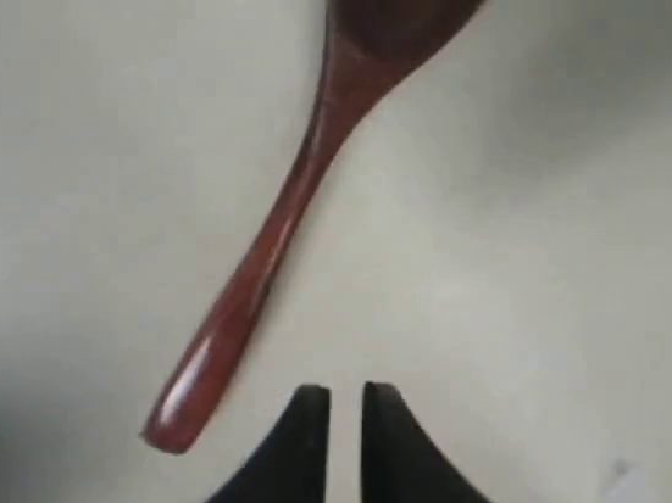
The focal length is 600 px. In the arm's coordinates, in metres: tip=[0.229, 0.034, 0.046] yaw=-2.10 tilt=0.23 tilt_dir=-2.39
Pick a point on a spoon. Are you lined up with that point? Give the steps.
Spoon: pixel (378, 39)
Where the gripper would land: (300, 287)
Error right in the image ≈ 0.022 m
Error up in the image ≈ 0.068 m
Image right, in the arm's axes = (cos(yaw), sin(yaw)) = (cos(-2.10), sin(-2.10)) = (-0.505, -0.863)
Image up, in the arm's axes = (-sin(yaw), cos(yaw)) = (0.863, -0.505)
Move = error right · image right + error up · image up = 0.022 · (-0.505, -0.863) + 0.068 · (0.863, -0.505) = (0.048, -0.053) m
Goal = tip + move = (0.229, 0.034) + (0.048, -0.053) = (0.277, -0.019) m
Length of the move = √(0.048² + (-0.053)²) = 0.072 m
Lined up (within 0.02 m)? 0.072 ≥ 0.02, so no
